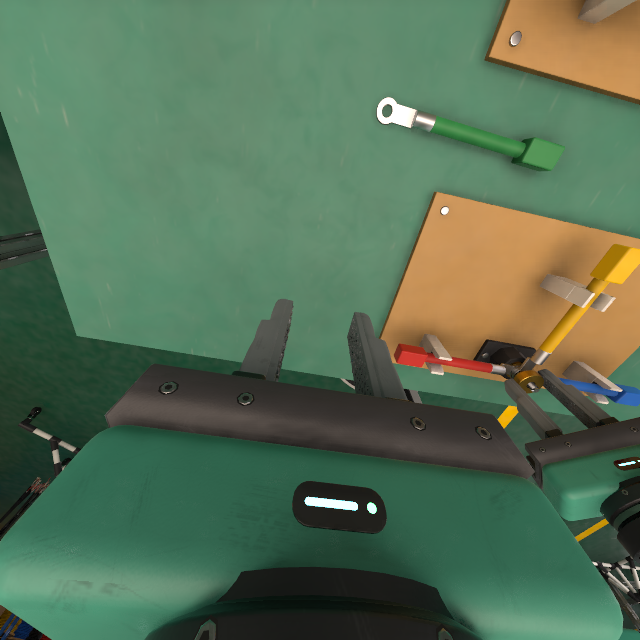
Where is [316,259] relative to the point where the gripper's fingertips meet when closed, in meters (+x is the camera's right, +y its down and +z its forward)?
(-0.005, -0.071, 0.132)

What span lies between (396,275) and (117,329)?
0.386m

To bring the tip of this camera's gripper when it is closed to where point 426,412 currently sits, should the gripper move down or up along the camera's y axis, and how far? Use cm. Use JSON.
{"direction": "down", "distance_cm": 3.0}

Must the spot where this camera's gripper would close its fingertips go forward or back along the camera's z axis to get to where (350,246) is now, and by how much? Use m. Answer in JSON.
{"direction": "forward", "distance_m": 0.124}

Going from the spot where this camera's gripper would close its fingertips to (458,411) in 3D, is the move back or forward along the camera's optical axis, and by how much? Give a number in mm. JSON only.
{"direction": "back", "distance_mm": 84}

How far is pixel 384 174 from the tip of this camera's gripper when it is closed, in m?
0.183

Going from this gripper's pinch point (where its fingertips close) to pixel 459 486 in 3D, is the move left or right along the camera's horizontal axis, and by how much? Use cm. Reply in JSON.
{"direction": "right", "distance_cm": 3.2}

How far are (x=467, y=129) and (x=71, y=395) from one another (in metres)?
2.333

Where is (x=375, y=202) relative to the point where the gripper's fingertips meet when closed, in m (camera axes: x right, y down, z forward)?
(0.058, -0.124, 0.101)

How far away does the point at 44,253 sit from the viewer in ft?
1.631

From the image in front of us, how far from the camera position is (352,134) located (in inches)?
9.32

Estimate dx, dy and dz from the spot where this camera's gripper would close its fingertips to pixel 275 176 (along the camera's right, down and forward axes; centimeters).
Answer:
(-4.6, -14.6, 9.0)

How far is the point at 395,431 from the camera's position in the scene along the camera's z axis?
70 millimetres

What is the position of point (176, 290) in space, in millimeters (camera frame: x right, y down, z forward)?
(-184, -38, 319)

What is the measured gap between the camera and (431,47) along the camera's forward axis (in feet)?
0.680

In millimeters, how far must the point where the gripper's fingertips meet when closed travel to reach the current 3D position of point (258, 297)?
179

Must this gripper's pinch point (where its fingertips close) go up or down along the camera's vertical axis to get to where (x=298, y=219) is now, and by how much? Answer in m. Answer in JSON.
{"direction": "up", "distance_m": 0.110}

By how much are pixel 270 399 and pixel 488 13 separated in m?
0.329

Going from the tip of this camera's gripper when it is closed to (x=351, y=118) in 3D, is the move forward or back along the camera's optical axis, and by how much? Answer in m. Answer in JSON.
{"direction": "forward", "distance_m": 0.066}

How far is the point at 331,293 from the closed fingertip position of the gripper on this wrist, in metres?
0.157
